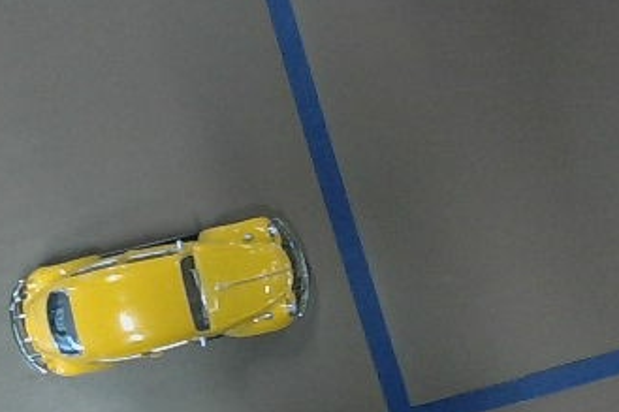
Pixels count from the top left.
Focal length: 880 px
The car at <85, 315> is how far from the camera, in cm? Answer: Maybe 37 cm.
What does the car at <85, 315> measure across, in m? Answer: Maybe 0.04 m.
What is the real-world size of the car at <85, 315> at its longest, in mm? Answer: Around 133 mm long.
